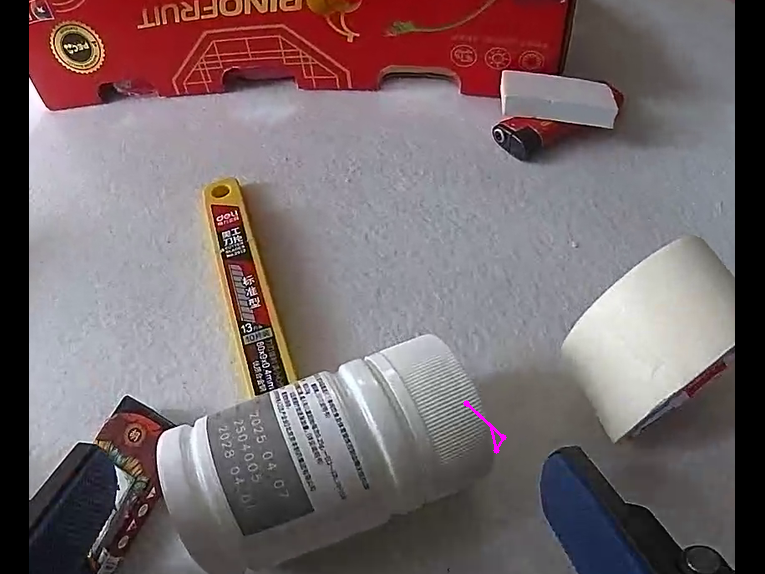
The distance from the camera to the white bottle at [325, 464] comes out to 98 mm.
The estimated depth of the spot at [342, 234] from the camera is 182 mm.
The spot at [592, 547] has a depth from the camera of 83 mm.
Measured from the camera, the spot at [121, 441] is 126 mm away.
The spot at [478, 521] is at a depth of 124 mm.
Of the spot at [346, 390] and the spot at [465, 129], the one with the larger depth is the spot at [465, 129].
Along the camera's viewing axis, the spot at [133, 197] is 200 mm out.
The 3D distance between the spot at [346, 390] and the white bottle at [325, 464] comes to 17 mm.
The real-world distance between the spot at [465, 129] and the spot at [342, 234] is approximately 78 mm.
